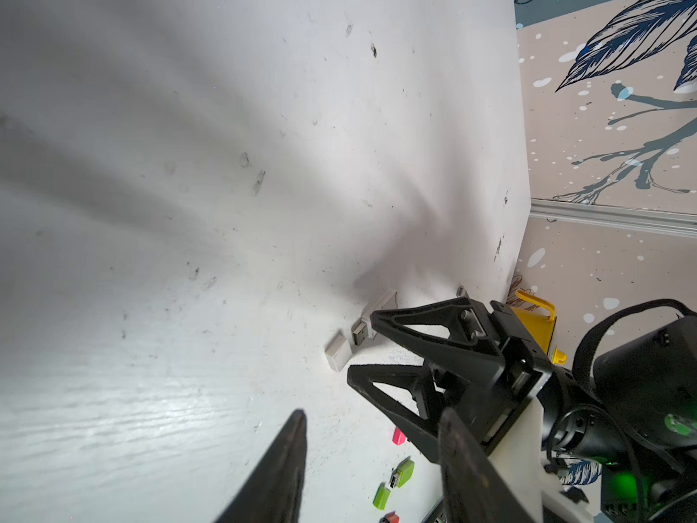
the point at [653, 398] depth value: 0.152 m.
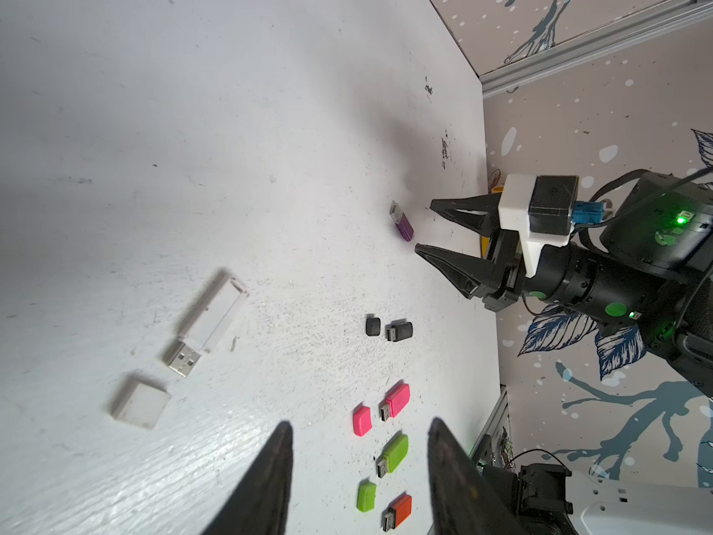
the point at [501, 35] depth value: 0.621 m.
